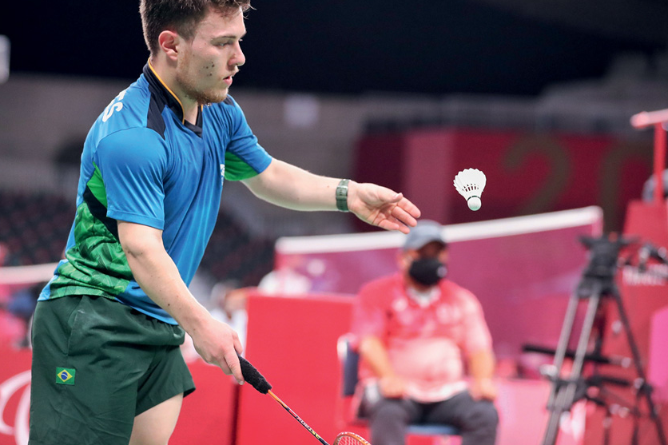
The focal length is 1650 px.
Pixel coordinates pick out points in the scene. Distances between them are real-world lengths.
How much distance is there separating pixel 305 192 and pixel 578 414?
7457 mm

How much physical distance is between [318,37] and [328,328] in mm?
23934

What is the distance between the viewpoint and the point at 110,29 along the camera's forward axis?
29.1 meters

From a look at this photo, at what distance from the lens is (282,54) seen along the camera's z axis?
30.5m

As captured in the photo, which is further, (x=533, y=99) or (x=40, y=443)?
(x=533, y=99)

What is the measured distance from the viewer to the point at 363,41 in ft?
99.5

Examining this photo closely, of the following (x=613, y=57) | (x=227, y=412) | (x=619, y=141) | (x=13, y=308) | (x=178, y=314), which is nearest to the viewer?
(x=178, y=314)

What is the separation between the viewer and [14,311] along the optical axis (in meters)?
17.9

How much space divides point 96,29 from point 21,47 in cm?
185

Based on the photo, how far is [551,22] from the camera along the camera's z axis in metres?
30.5

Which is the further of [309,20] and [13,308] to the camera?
[309,20]

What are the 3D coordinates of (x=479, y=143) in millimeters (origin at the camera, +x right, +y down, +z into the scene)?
(2322, -1267, 26354)

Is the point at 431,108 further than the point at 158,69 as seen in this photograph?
Yes

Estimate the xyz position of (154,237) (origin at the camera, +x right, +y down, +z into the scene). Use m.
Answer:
(-0.38, 0.03, 3.53)

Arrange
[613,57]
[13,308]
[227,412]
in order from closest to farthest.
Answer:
[227,412] < [13,308] < [613,57]

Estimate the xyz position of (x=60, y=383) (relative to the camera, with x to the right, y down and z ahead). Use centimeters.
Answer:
(-61, 36, 367)

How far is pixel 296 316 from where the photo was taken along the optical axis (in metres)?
6.51

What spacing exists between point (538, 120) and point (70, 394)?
23288 millimetres

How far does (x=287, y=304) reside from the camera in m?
6.49

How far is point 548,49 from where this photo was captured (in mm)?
30693

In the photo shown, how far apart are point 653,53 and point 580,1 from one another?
2847mm

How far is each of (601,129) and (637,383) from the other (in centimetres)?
1949

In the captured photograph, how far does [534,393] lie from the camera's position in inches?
433
